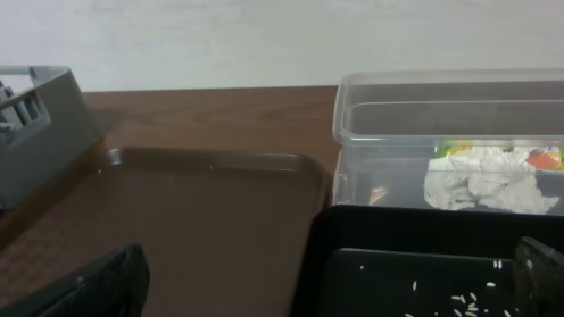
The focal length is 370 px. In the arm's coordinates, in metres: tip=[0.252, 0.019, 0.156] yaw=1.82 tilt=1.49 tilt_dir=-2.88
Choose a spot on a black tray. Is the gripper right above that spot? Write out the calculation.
Black tray: at (417, 232)
Where the gripper would land: below the image
Error right in the image ≈ 0.065 m
Error up in the image ≈ 0.157 m
Image right, in the arm's axes = (cos(yaw), sin(yaw)) = (cos(1.82), sin(1.82)) = (-0.247, 0.969)
Image up, in the arm's axes = (-sin(yaw), cos(yaw)) = (-0.969, -0.247)
Move = error right · image right + error up · image up = 0.065 · (-0.247, 0.969) + 0.157 · (-0.969, -0.247) = (-0.168, 0.024) m
Goal = tip + move = (0.252, 0.019) + (-0.168, 0.024) = (0.084, 0.043) m
Distance to move = √((-0.168)² + 0.024²) = 0.170 m
Lined up (within 0.02 m)? 0.170 ≥ 0.02, so no
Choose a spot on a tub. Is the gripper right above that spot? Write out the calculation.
Tub: at (506, 116)
Where the gripper would land: below the image
Error right in the image ≈ 0.179 m
Error up in the image ≈ 0.275 m
Image right, in the arm's axes = (cos(yaw), sin(yaw)) = (cos(1.82), sin(1.82)) = (-0.247, 0.969)
Image up, in the arm's axes = (-sin(yaw), cos(yaw)) = (-0.969, -0.247)
Move = error right · image right + error up · image up = 0.179 · (-0.247, 0.969) + 0.275 · (-0.969, -0.247) = (-0.311, 0.106) m
Goal = tip + move = (0.252, 0.019) + (-0.311, 0.106) = (-0.059, 0.125) m
Distance to move = √((-0.311)² + 0.106²) = 0.329 m
Lined up (within 0.02 m)? 0.329 ≥ 0.02, so no
